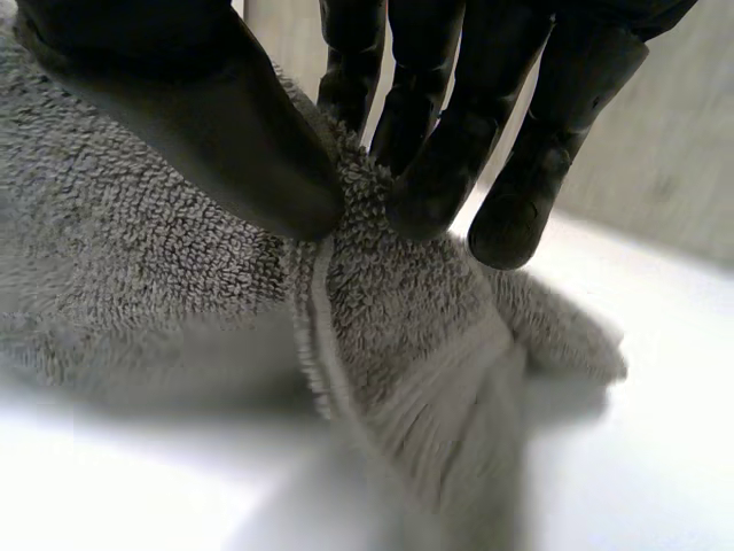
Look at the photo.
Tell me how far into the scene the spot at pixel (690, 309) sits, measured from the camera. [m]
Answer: Roughly 0.451 m from the viewpoint.
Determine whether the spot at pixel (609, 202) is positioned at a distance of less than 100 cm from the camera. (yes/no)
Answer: yes
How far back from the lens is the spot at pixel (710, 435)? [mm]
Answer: Maybe 311 mm.
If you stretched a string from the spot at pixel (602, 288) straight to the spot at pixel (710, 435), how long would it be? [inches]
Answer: Estimated: 7.3 in.
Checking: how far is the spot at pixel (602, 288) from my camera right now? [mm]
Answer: 469 mm, roughly.
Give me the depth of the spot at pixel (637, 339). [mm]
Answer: The camera is 397 mm from the spot at pixel (637, 339).
